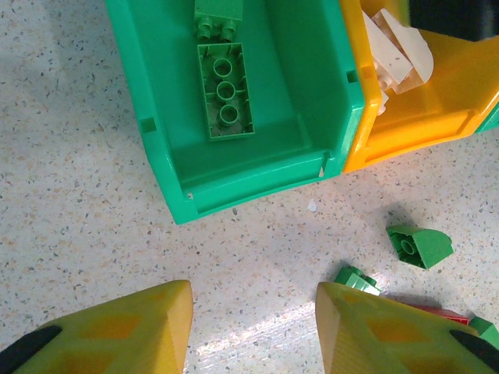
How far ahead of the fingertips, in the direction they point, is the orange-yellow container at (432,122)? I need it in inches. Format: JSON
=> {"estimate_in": 5.9}
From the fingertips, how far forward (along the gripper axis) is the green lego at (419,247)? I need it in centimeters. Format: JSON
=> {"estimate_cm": 12.0}
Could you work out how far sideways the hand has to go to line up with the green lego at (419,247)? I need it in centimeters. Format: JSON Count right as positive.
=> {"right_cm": 12.7}
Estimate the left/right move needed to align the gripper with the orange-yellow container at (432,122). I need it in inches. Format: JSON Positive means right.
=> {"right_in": 5.1}
